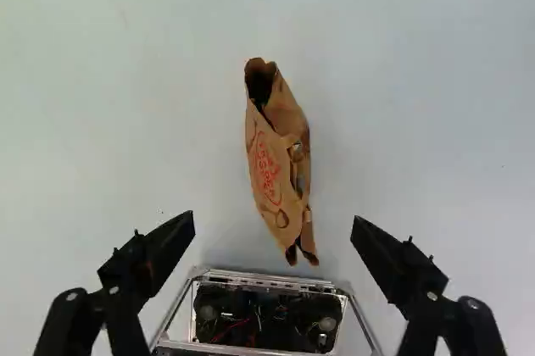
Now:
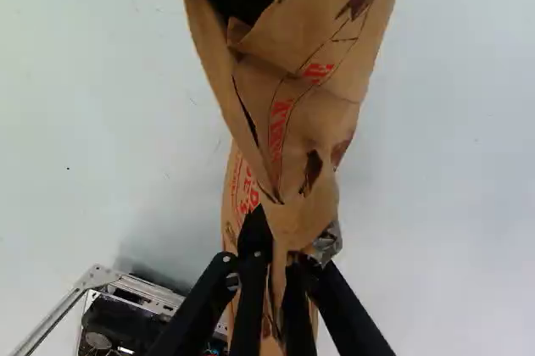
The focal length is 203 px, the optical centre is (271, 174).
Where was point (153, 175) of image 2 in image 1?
[211, 198]
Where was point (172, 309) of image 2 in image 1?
[247, 281]
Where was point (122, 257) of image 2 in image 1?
[205, 262]
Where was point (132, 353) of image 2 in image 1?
[232, 314]
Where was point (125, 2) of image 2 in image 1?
[176, 113]
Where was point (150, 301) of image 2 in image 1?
[231, 280]
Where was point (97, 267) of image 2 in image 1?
[194, 266]
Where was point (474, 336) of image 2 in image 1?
[492, 245]
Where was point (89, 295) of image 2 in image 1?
[194, 285]
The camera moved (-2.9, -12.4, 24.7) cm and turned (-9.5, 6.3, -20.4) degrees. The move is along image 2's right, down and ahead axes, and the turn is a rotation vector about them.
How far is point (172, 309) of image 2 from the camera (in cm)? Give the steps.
Same point in image 1: (247, 281)
Lens distortion: small
Without the rotation = (247, 281) rotated by (9.5, -6.3, 20.4) degrees = (198, 226)
Disparity in y = 226 - 309 = -83 px
Pixels from centre = 226 - 174 = 52 px
Depth = (focal length × move down - pixels from centre × move ahead) / disparity = (203 × (-12.4) - 52 × 24.7) / (-83) = (-2517.2 - 1284.4) / (-83) = -3801.6 / (-83) = 45.8 cm
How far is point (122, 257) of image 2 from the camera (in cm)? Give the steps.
Same point in image 1: (205, 262)
Lens distortion: small
Without the rotation = (205, 262) rotated by (9.5, -6.3, 20.4) degrees = (162, 196)
Disparity in y = 196 - 257 = -61 px
Pixels from centre = 196 - 174 = 22 px
Depth = (focal length × move down - pixels from centre × move ahead) / disparity = (203 × (-12.4) - 22 × 24.7) / (-61) = (-2517.2 - 543.4) / (-61) = -3060.6 / (-61) = 50.2 cm
